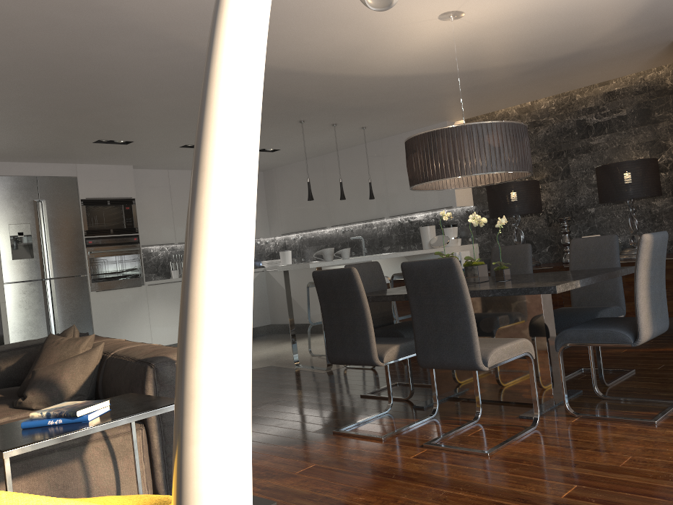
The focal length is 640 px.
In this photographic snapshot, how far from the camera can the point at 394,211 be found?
8190 mm

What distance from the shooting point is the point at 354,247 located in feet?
30.4

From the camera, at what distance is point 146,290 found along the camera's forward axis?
8.50 meters

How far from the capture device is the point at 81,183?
8.08 metres

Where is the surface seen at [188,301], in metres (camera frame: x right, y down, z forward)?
(-0.09, 0.03, 0.41)

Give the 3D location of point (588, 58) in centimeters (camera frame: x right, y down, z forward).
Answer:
(219, -169, 528)

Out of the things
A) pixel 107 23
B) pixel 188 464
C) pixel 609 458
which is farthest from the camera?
pixel 107 23

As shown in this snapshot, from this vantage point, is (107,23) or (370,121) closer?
(107,23)

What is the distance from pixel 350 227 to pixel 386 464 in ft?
20.8

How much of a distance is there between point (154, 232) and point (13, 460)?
21.0 feet

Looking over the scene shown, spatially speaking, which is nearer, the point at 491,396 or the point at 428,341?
the point at 428,341

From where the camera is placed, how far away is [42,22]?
12.2ft

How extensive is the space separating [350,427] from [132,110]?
3.50m

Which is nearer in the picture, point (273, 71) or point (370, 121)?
point (273, 71)

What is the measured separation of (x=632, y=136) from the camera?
616cm

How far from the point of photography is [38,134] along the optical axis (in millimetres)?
6357

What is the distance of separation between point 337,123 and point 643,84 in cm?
325

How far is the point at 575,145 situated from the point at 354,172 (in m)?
3.12

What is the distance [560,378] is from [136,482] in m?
2.19

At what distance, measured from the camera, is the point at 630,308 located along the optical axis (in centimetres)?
564

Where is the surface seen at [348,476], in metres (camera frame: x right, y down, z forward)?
(0.06, 1.05, 3.02)

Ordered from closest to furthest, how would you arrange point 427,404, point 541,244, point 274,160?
point 427,404, point 541,244, point 274,160

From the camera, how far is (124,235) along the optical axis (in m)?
8.38
